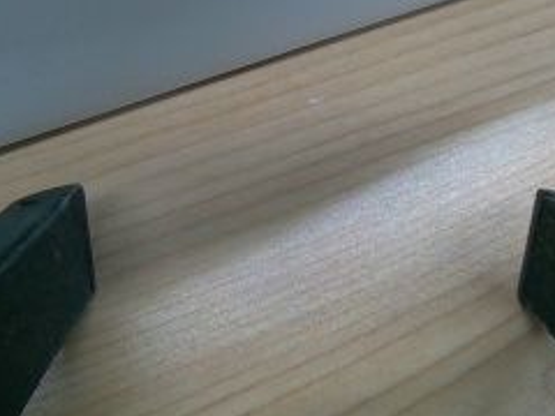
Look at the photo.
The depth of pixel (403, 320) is 9.9 centimetres.
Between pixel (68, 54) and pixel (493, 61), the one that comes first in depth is pixel (68, 54).
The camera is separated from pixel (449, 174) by 11.3 centimetres.
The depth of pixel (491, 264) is 10.5 centimetres.
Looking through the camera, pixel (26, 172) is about 10.9 centimetres away.
